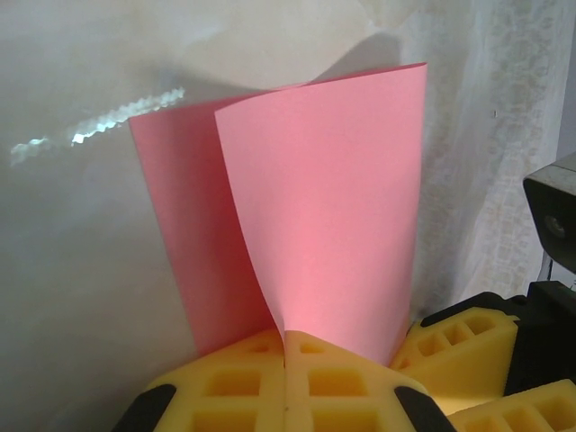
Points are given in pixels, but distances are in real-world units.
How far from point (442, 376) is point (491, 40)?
0.559 feet

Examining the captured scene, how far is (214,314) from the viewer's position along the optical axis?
7.9 cm

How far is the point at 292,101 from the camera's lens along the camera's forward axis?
0.084m

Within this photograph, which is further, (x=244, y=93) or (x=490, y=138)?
(x=490, y=138)

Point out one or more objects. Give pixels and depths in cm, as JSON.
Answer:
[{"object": "sheet", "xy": [333, 207], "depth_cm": 10.4}]

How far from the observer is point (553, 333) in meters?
0.128

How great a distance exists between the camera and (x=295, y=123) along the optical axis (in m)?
0.086

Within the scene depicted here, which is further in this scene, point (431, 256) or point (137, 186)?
point (431, 256)

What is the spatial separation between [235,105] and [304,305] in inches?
2.30

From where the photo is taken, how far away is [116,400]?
66 mm

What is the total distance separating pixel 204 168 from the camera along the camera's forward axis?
2.76 inches

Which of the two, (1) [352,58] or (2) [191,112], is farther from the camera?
(1) [352,58]

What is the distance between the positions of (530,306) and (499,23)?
15.0 centimetres

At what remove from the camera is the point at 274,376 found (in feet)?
0.218

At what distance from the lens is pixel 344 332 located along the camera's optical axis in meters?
0.120

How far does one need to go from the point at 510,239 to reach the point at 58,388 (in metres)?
0.355

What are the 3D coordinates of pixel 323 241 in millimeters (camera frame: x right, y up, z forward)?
(12, -7, 103)

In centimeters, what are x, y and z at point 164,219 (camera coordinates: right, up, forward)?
(-2.2, 0.0, 6.6)
